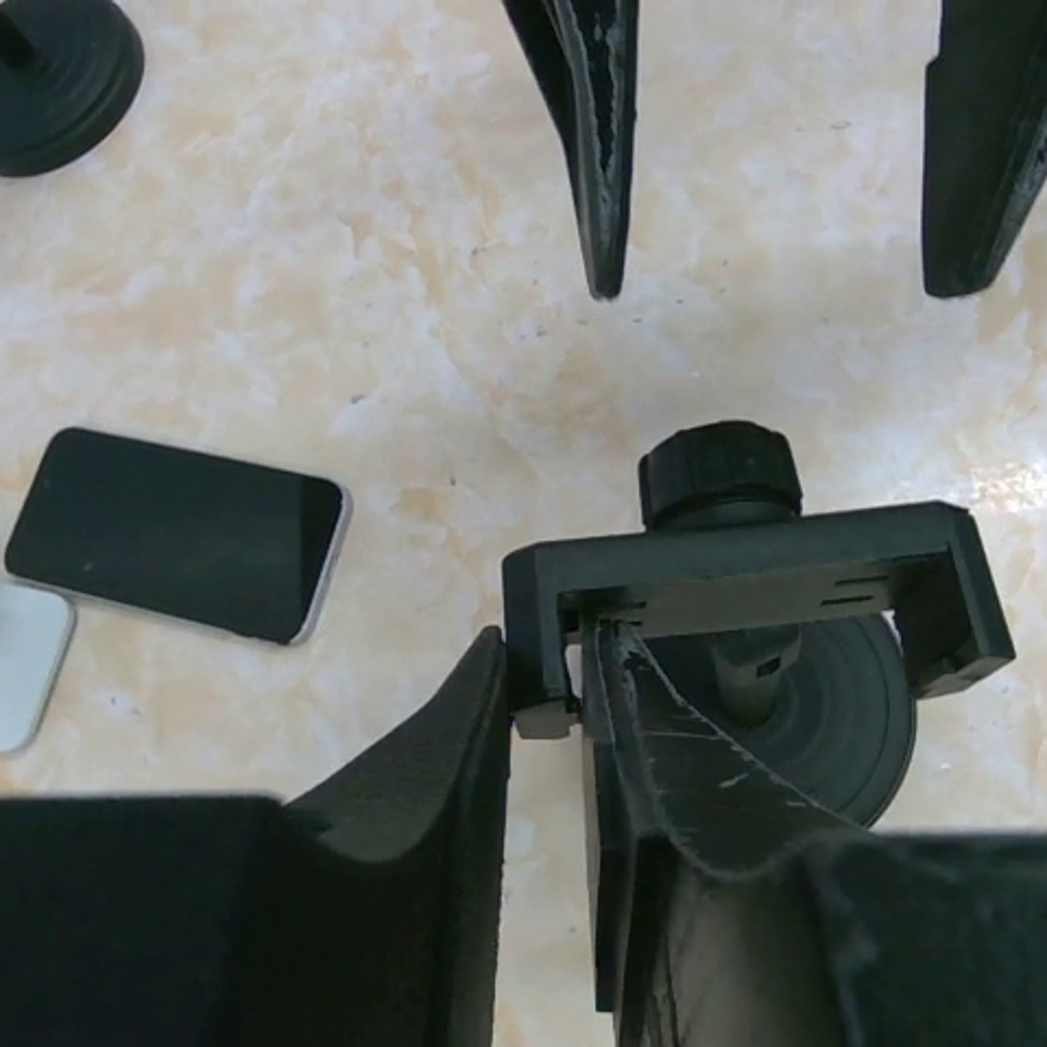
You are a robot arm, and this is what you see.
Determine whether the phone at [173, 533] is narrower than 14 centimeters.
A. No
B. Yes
B
